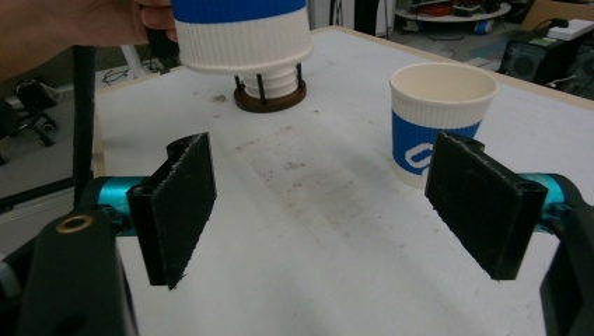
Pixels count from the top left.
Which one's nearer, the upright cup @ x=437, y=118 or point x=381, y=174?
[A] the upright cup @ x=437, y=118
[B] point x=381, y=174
A
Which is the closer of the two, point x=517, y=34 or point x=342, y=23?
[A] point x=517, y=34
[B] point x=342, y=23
B
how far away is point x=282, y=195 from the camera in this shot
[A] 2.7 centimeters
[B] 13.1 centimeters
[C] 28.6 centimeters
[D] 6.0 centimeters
C
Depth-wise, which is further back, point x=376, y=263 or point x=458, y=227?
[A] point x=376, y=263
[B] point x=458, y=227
A
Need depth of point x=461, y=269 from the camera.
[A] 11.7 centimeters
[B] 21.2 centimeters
B
